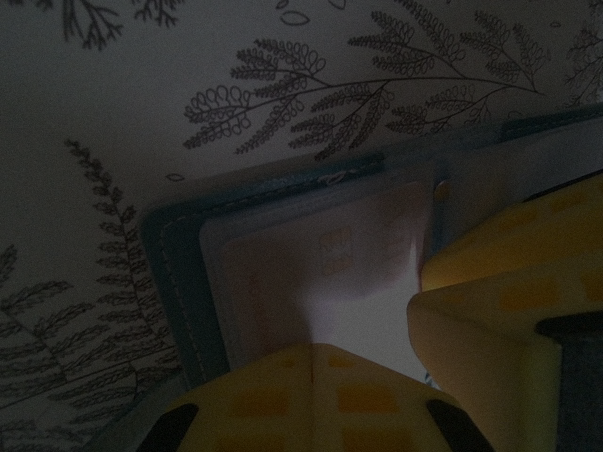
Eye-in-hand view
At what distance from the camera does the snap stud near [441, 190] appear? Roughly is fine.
about 10 cm
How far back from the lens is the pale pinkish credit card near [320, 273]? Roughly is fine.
about 9 cm
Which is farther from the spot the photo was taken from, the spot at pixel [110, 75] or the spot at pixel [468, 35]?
the spot at pixel [468, 35]
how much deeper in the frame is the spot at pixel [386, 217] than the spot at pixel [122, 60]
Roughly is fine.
about 3 cm
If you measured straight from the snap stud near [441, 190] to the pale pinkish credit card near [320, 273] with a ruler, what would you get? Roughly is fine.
about 4 cm
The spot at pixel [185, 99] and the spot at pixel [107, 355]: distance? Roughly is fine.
about 6 cm
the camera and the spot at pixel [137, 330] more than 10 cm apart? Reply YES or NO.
NO
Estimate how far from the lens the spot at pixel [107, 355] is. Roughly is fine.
about 8 cm
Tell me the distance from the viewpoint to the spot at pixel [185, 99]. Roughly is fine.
about 7 cm
